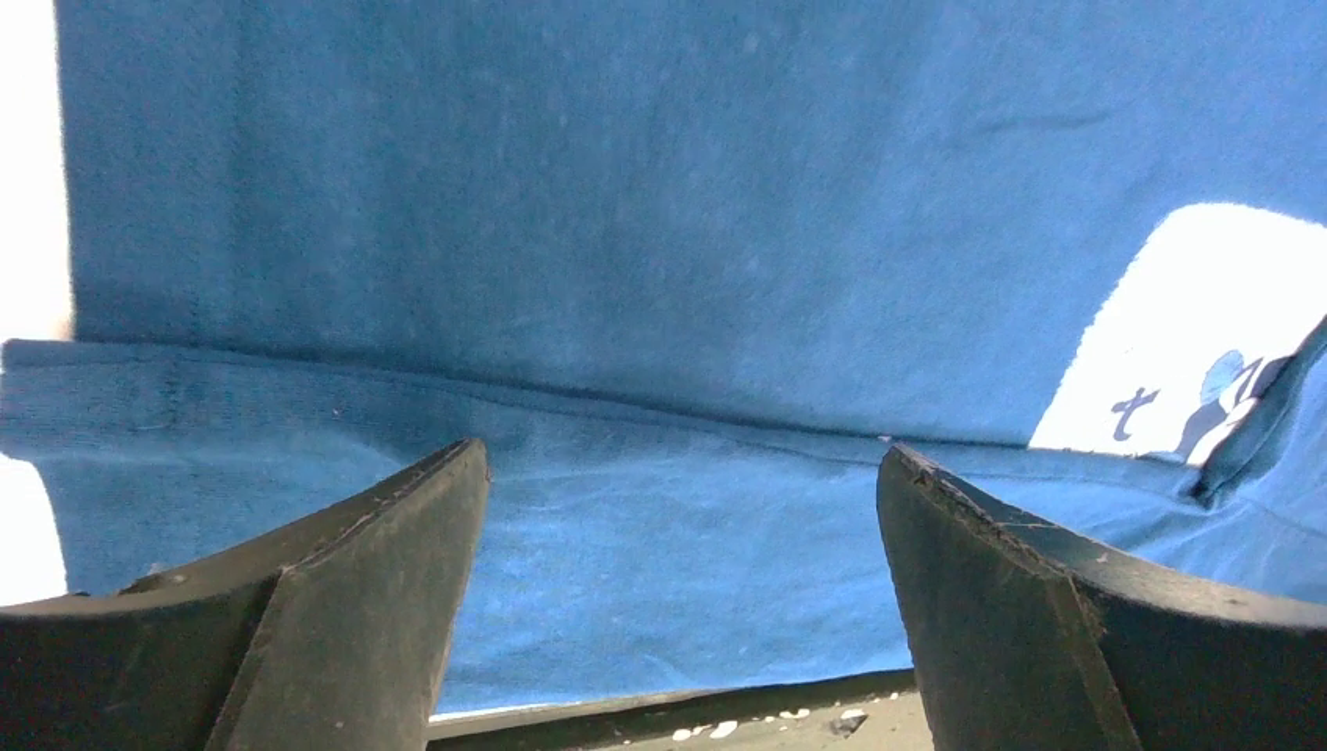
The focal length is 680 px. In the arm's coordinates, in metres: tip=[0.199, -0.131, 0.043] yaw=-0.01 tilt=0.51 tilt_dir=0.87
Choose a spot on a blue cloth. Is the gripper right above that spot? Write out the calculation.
Blue cloth: at (675, 243)
Going straight down, the gripper lands at: (637, 403)
Gap right in the picture: about 0.010 m
Gap up in the picture: about 0.041 m
Picture right, in the arm's axes = (cos(yaw), sin(yaw)) = (cos(-0.01), sin(-0.01)) = (1.000, -0.010)
Picture up, in the arm's axes = (-sin(yaw), cos(yaw)) = (0.010, 1.000)
Move = gap right * picture right + gap up * picture up = 0.010 * (1.000, -0.010) + 0.041 * (0.010, 1.000) = (0.010, 0.041) m
Target = tip + move = (0.199, -0.131) + (0.010, 0.041) = (0.209, -0.090) m
Distance to move = sqrt(0.010^2 + 0.041^2) = 0.042 m
Lined up (within 0.02 m)? 0.042 >= 0.02, so no
